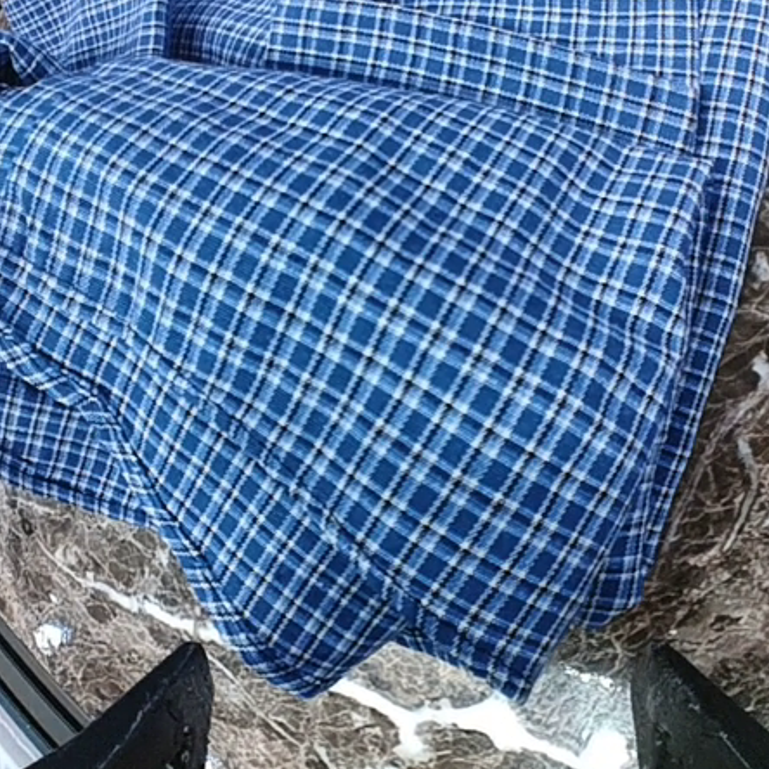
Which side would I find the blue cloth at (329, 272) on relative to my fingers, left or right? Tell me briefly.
To grasp the blue cloth at (329, 272), the jaws have to slide left.
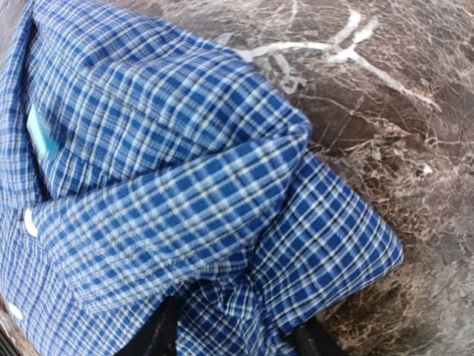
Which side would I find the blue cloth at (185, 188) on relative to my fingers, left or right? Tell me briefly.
To grasp the blue cloth at (185, 188), the jaws have to slide left.
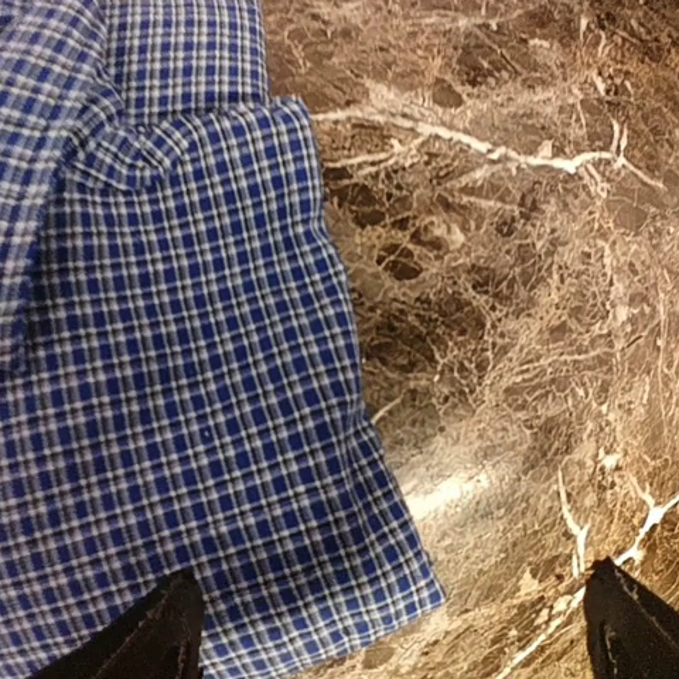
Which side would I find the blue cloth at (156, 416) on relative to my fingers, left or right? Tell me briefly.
To grasp the blue cloth at (156, 416), the jaws have to slide left.
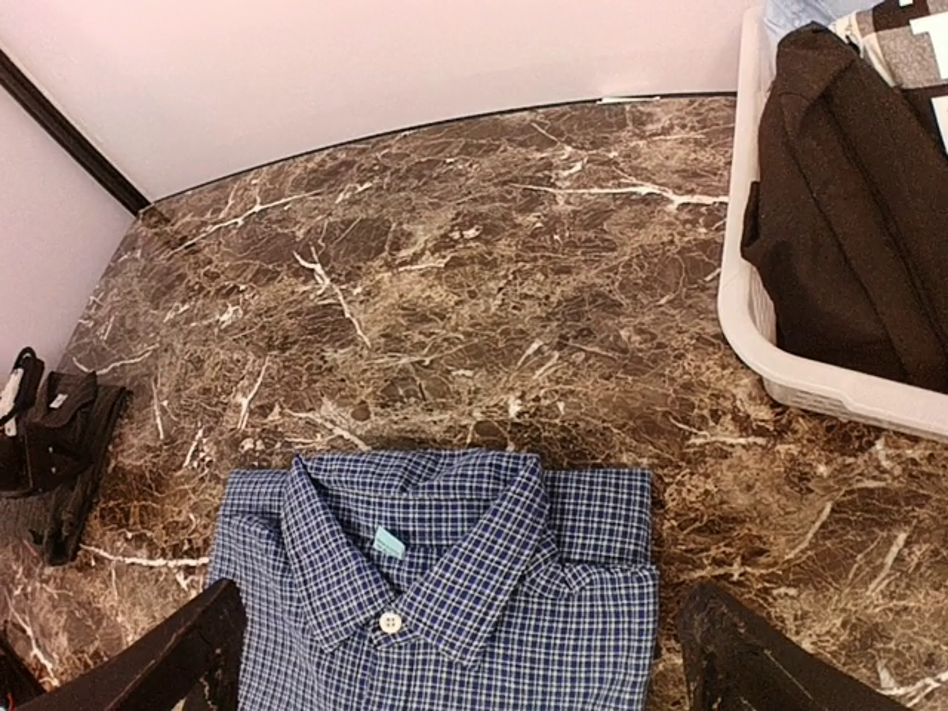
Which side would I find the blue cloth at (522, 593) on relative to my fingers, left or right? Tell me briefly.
To grasp the blue cloth at (522, 593), the jaws have to slide right.
